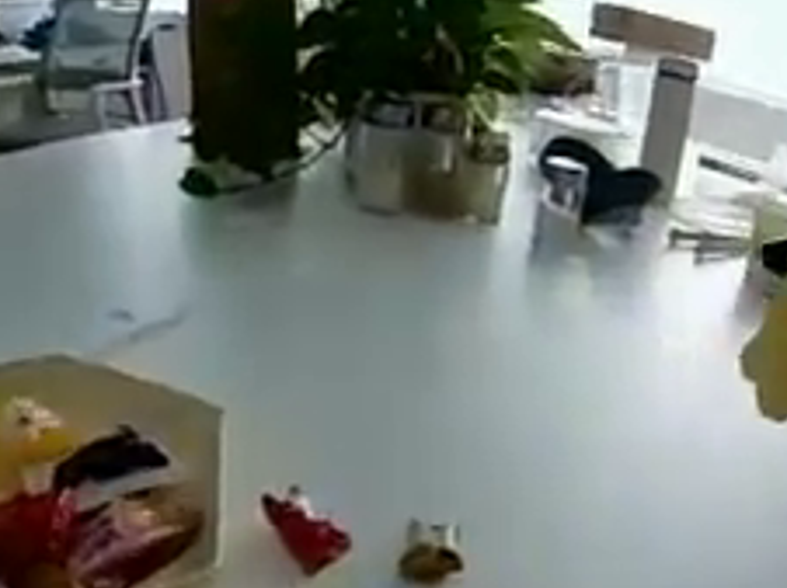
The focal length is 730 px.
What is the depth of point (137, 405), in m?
0.38
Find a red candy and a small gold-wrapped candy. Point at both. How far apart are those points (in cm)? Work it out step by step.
Red candy: at (304, 534), depth ≈ 31.5 cm
Small gold-wrapped candy: at (433, 554), depth ≈ 30.8 cm
Offset across the image ≈ 5.7 cm
Depth offset = 31.5 - 30.8 = 0.7 cm
Distance = √(offset across the image² + depth offset²) = √(5.7² + 0.7²) = 5.7 cm
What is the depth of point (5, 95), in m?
2.40
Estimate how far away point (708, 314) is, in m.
0.62
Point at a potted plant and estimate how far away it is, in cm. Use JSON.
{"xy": [405, 46], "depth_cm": 75.4}
